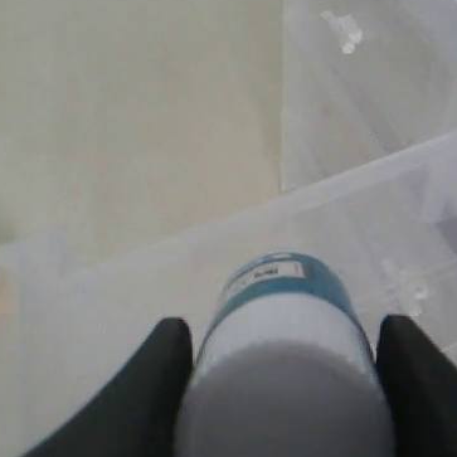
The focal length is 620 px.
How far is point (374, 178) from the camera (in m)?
0.175
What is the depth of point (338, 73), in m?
0.309
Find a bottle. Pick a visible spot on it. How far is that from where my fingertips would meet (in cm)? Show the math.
Where the fingertips would meet: pixel (283, 362), depth ≈ 12.0 cm
Bottle: pixel (282, 387), depth ≈ 9.1 cm
Forward = object depth − fingertip depth = 9.1 − 12.0 = -2.9 cm
Right of the fingertips ≈ 0.0 cm
Down from the fingertips ≈ -0.4 cm
Straight-line distance = √(forward² + right² + down²) = √((-2.9)² + 0.0² + (-0.4)²) = 2.9 cm
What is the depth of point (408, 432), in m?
0.092
